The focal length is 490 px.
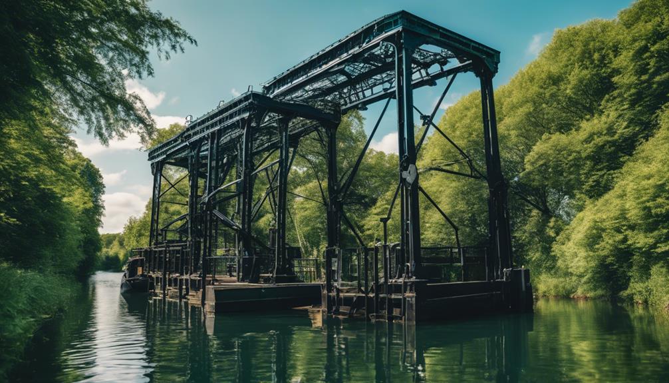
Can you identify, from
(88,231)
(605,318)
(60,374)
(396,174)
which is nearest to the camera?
(60,374)

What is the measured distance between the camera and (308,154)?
137ft

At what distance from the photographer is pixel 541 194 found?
31891mm

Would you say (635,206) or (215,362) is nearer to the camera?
(215,362)

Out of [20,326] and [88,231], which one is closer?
[20,326]

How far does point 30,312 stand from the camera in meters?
15.0

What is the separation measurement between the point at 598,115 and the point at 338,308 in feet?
63.7

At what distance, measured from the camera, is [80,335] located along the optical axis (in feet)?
47.9

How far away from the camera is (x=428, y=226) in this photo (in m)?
33.7

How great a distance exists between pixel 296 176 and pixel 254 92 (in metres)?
20.4

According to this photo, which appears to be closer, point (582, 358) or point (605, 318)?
point (582, 358)

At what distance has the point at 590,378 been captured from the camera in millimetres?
8539

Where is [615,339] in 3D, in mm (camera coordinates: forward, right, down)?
(12555, 7237, 3803)

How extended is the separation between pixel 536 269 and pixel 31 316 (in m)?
26.8

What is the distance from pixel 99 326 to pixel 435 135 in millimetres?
30599

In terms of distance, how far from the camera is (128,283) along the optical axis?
110 feet

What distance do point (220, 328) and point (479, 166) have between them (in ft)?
73.9

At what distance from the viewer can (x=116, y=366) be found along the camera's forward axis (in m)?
10.3

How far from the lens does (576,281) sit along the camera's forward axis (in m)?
25.5

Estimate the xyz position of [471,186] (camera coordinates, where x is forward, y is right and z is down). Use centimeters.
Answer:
(3148, 887, -34)

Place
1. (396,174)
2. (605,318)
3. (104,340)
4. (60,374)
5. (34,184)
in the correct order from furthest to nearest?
(396,174) → (34,184) → (605,318) → (104,340) → (60,374)

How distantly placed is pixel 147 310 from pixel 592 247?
2101cm

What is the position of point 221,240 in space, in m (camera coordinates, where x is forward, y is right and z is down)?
(47.25, -10.93, 4.77)
